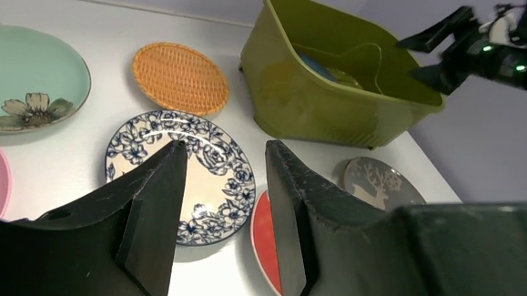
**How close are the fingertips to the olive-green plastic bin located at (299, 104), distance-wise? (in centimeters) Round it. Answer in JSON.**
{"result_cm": 44}

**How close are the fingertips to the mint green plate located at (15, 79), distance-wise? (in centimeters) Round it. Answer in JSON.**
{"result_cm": 44}

